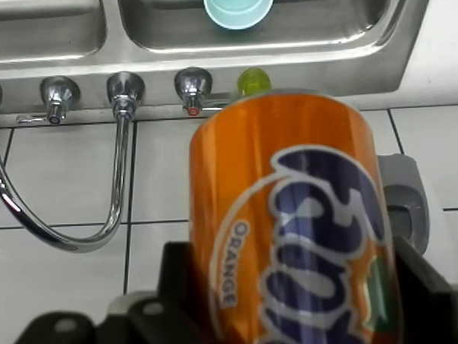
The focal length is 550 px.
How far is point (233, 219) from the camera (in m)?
0.14
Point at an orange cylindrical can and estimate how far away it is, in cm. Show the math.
Pixel: (290, 221)
Edges: (193, 261), (391, 231)
Apparent span = √((391 − 193)² + (261 − 231)²) = 200 px
Real span ≈ 5.1 cm
Distance = focal length × real span ÷ apparent span = 550 × 5.1 ÷ 200 = 14.0 cm
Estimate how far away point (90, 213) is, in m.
0.80
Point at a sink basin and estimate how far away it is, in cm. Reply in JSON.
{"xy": [84, 10], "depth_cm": 84.5}
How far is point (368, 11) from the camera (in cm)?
79.3
